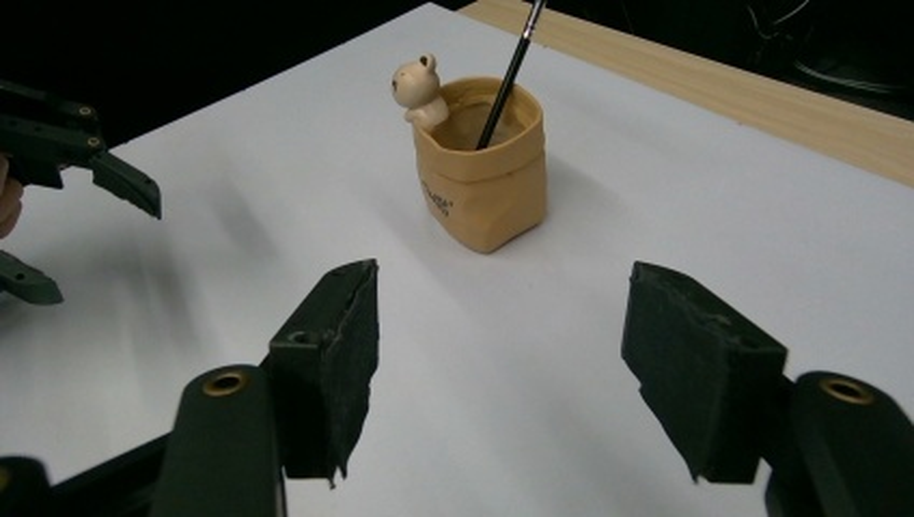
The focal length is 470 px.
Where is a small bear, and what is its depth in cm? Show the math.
Pixel: (417, 82)
Edges: (410, 62), (426, 127)
Apparent size = √((426 − 410)² + (127 − 62)²) = 67 px
Actual size ≈ 3.4 cm
Distance from the camera = focal length × actual size ÷ apparent size = 470 × 3.4 ÷ 67 = 23.9 cm
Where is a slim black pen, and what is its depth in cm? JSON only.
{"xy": [522, 44], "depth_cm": 25.6}
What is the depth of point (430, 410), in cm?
22.8
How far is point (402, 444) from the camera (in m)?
0.220
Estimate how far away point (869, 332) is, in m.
0.214
